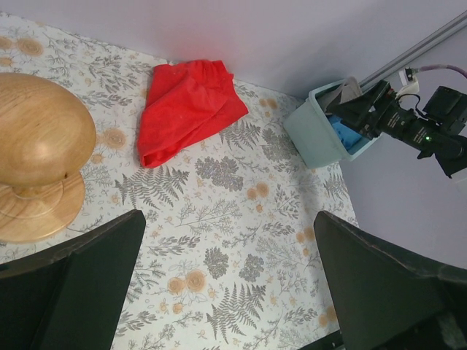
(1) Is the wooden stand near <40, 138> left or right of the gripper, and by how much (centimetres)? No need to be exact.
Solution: 18 centimetres left
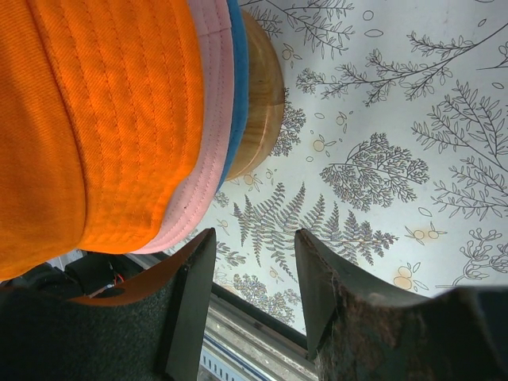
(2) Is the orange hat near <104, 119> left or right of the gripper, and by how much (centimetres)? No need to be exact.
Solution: 6 centimetres left
